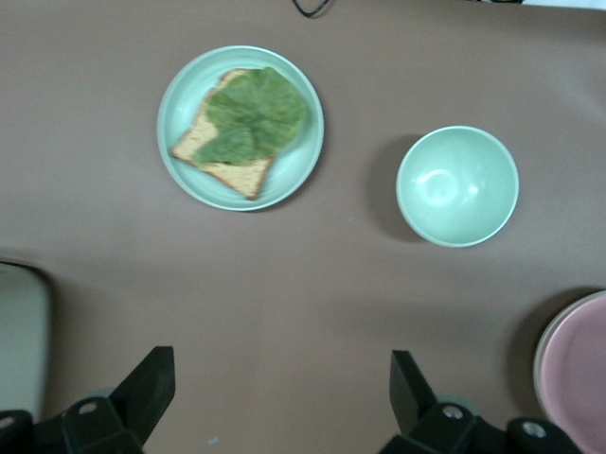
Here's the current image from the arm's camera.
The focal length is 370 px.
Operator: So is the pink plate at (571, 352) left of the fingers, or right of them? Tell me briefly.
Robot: Right, as far as I can tell.
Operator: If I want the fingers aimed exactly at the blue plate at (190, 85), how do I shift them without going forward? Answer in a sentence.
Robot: You'd go 132 millimeters to the left and 215 millimeters up.
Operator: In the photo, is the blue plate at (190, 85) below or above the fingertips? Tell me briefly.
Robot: In the photo, the blue plate at (190, 85) is above the fingertips.
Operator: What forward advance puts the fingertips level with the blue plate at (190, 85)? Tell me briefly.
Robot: 304 millimeters or so.
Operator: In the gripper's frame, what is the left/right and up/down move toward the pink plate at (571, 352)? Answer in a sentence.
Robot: The alignment correction needed for the pink plate at (571, 352) in gripper coordinates is 327 millimeters to the right and 106 millimeters down.
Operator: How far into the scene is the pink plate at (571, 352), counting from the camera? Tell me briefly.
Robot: Close to 435 millimeters.
